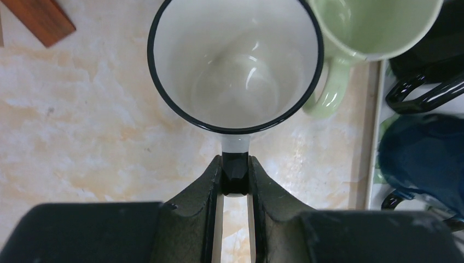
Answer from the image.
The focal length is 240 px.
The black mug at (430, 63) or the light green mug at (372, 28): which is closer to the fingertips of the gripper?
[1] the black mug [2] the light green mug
[2] the light green mug
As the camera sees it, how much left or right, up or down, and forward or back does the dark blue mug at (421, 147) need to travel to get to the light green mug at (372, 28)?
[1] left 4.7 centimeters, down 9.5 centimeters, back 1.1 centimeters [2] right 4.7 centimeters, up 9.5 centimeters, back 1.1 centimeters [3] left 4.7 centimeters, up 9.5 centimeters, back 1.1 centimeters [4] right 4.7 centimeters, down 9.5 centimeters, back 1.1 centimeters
[3] left 4.7 centimeters, up 9.5 centimeters, back 1.1 centimeters
